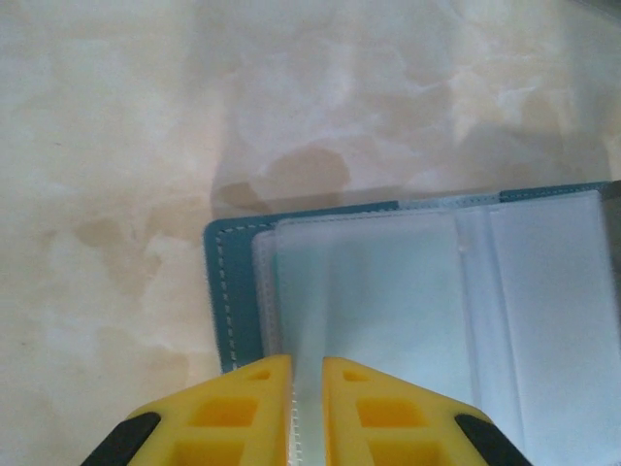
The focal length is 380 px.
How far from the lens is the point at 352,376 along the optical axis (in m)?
0.081

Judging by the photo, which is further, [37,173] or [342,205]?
[342,205]

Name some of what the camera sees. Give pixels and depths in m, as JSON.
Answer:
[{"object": "card holder", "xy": [239, 290], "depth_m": 0.098}]

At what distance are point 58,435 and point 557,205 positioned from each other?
16.5cm

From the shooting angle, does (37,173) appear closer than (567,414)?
Yes

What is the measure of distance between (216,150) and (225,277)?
3.5 centimetres

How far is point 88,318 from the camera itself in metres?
0.092

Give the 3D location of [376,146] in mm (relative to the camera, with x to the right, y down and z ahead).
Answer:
(23, -29, 122)

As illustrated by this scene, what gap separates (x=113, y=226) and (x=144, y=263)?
12mm

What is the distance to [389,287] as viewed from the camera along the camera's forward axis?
0.348 ft

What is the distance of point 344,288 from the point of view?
102 mm

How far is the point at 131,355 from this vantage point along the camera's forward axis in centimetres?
9.4

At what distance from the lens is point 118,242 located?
0.313ft

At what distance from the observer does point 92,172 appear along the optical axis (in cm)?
9.5

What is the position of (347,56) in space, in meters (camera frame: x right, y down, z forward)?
(0.014, -0.058, 0.122)

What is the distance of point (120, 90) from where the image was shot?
0.324 feet

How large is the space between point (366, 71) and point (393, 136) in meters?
0.023
